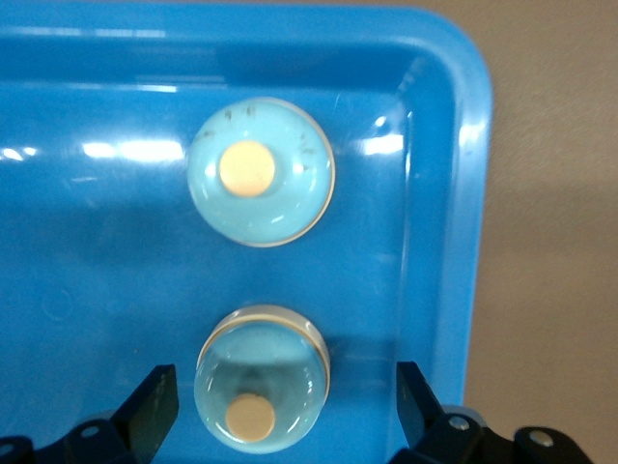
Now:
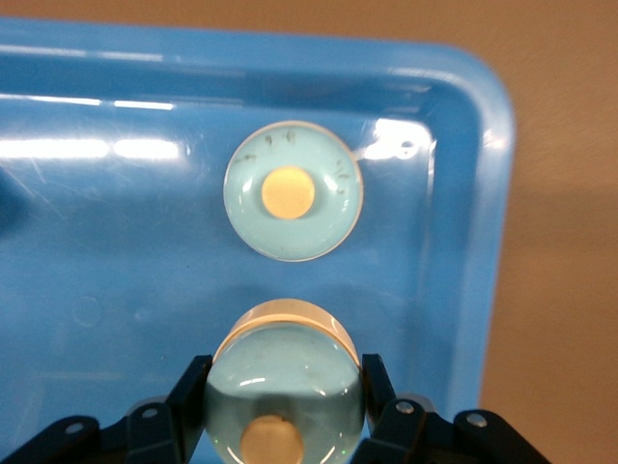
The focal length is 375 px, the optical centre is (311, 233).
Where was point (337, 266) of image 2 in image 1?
[313, 254]
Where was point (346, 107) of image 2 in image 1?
[317, 85]
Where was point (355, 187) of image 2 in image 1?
[324, 165]
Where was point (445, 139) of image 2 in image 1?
[420, 117]
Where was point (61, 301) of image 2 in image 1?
[31, 293]
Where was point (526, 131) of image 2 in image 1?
[512, 107]
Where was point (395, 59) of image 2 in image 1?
[361, 26]
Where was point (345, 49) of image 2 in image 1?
[307, 18]
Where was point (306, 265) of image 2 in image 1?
[281, 253]
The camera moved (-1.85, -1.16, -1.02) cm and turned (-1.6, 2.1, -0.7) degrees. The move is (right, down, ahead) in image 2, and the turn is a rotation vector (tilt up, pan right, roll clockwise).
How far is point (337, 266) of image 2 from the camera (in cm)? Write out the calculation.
Match in image 1: (313, 254)
Lens distortion: small
Corrected for the turn = (313, 254) rotated by (1.6, -2.1, 0.7) degrees = (299, 243)
Shift in x = 299 - 337 = -38 px
Pixels from centre = 299 - 311 = -12 px
Depth = (focal length × move right - pixels from centre × move ahead) / shift = (375 × (-1.85) - (-12) × (-1.02)) / (-38) = (-693.75 - 12.24) / (-38) = -705.99 / (-38) = 18.6 cm
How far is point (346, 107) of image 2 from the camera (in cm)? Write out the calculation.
Match in image 1: (317, 85)
Lens distortion: small
Corrected for the turn = (317, 85) rotated by (1.6, -2.1, 0.7) degrees = (305, 73)
Shift in x = 305 - 346 = -41 px
Pixels from centre = 305 - 311 = -6 px
Depth = (focal length × move right - pixels from centre × move ahead) / shift = (375 × (-1.85) - (-6) × (-1.02)) / (-41) = (-693.75 - 6.12) / (-41) = -699.87 / (-41) = 17.1 cm
